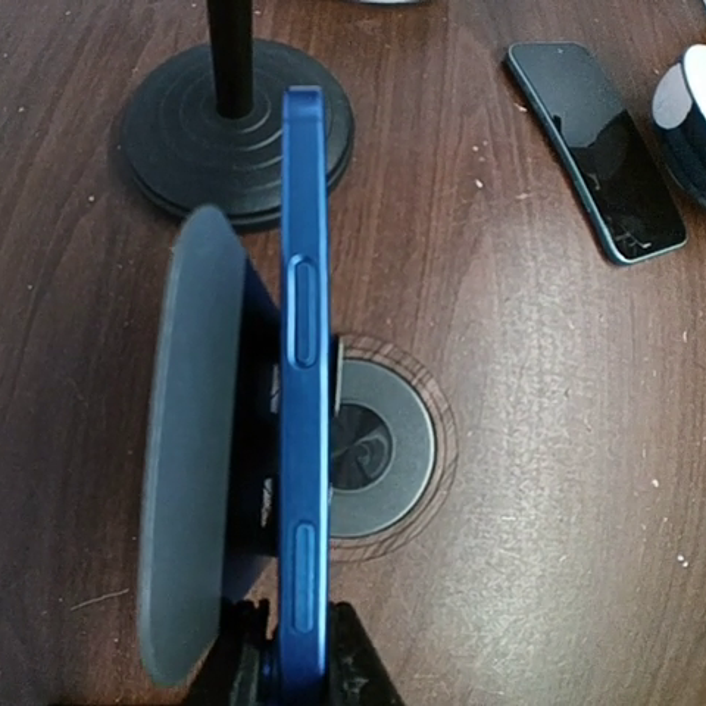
Which side should I shove the stand at <202, 125> from, left or right, so it slides out of the frame across the more distant side edge?
left
Would cropping away the left half of this picture keep the stand at <202, 125> in view?
no
